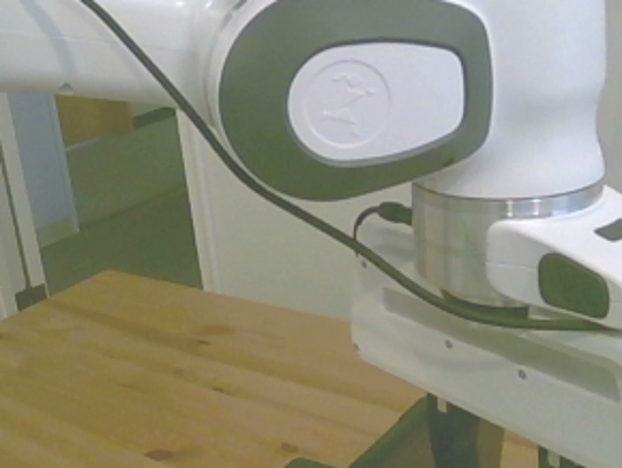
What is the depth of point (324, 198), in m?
0.34
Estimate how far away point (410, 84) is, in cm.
31.9
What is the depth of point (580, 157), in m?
0.35
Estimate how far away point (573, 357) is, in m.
0.36
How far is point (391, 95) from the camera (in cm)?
31.9
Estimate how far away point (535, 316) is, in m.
0.36
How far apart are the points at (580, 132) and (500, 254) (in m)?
0.06
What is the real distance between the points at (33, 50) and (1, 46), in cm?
1.7
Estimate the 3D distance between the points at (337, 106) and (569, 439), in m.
0.19
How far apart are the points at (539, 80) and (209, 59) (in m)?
0.14
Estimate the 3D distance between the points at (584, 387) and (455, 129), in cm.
13.1
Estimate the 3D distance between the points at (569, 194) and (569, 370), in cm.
7.9
